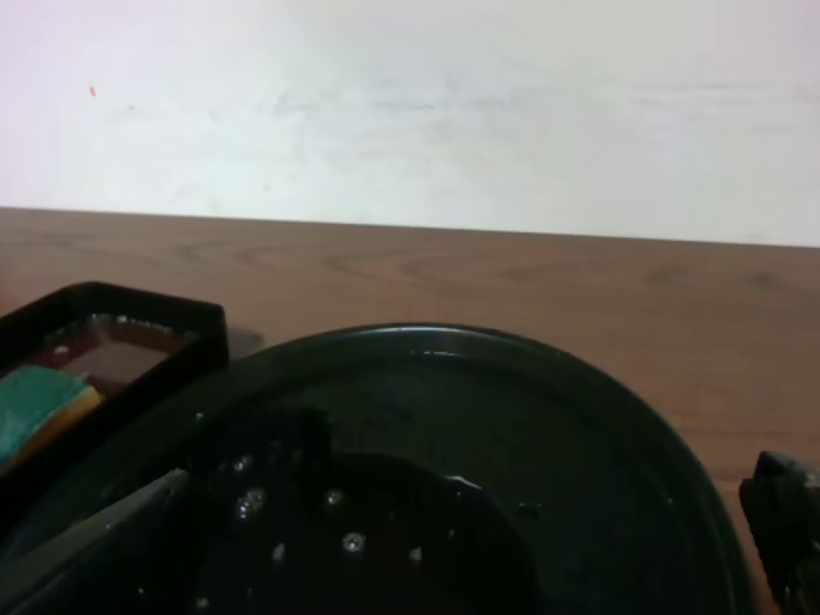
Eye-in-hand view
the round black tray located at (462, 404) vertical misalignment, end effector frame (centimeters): 14.2 down
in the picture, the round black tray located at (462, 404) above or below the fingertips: above
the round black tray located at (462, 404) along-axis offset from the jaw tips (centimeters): 23.7
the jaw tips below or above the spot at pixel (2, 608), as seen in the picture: above
